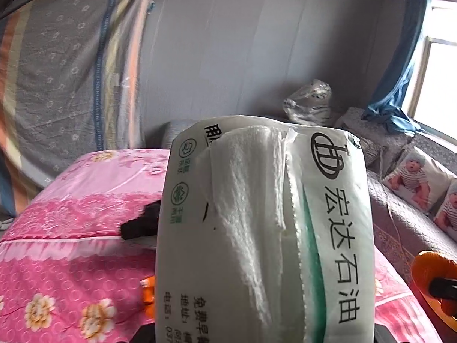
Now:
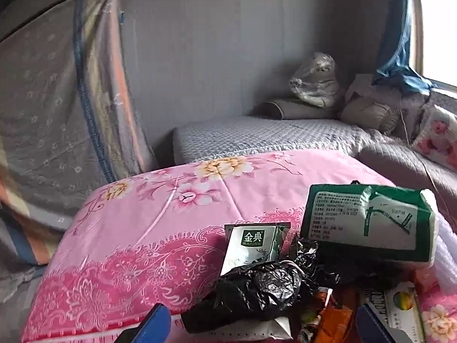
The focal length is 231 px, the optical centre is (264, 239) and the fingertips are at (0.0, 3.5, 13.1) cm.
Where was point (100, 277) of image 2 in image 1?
[75, 207]
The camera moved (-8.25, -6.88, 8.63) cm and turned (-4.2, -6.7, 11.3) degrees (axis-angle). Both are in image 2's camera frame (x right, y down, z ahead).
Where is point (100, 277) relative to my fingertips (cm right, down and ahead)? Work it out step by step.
In image 1: (75, 207)
Lens distortion: too large to triangulate
Estimated depth ~ 25.3 cm
Right of the camera ~ -22.3 cm
Down from the camera ~ 5.3 cm
Offset = (right, down, depth) - fingertips = (-22.3, 5.3, 25.3) - (0.0, 3.5, 13.1) = (-22.3, 1.8, 12.2) cm
Is that point where the fingertips would close? no
